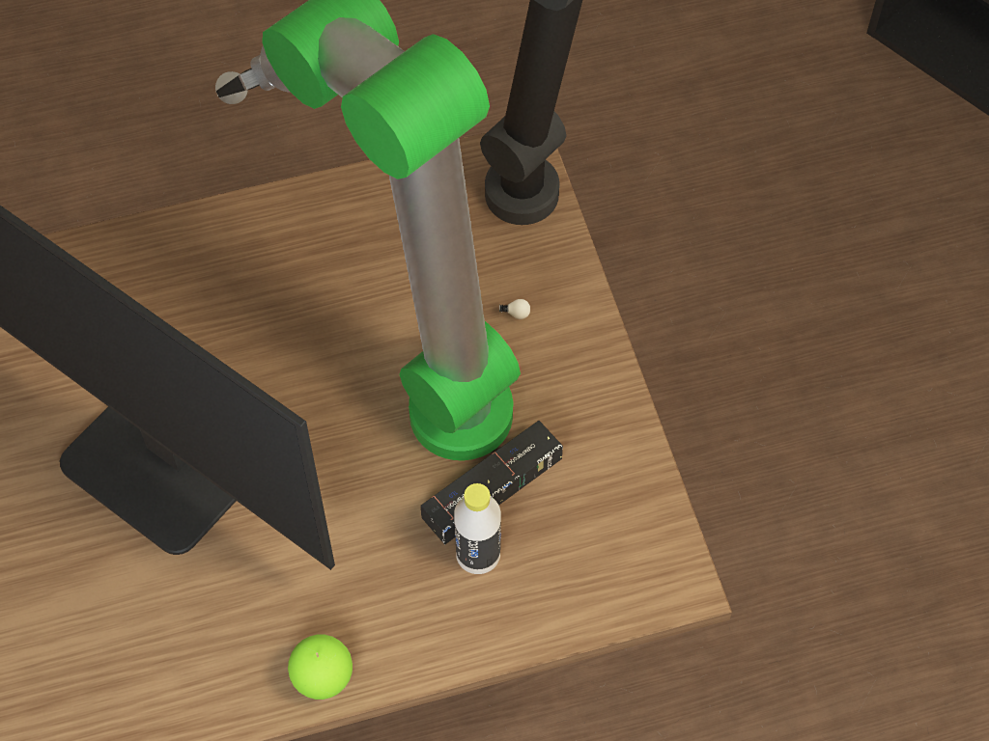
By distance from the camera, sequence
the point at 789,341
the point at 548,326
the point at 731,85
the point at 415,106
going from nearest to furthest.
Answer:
the point at 415,106, the point at 548,326, the point at 789,341, the point at 731,85

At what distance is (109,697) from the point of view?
209.9 cm

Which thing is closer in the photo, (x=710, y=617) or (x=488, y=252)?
(x=710, y=617)

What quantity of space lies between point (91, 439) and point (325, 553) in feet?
1.34

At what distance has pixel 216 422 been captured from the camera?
1931 millimetres

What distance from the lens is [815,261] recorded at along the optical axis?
10.730 ft

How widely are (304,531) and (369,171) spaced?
0.65 m

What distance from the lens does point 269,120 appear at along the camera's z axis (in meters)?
3.43

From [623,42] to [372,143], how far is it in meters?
1.84

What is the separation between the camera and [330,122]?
11.253 feet

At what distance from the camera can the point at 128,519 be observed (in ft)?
7.22

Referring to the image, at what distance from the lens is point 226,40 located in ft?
11.58

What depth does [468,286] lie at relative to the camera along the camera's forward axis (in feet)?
6.55

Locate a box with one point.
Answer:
(496, 476)

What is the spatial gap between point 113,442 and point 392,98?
0.75 meters

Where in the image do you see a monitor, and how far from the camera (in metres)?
[160,402], 2.018 metres

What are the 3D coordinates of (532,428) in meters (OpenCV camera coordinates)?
(0.048, 0.074, 2.232)

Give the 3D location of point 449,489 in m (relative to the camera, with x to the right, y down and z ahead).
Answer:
(-0.056, 0.149, 2.190)

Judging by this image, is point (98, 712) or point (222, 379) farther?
point (98, 712)
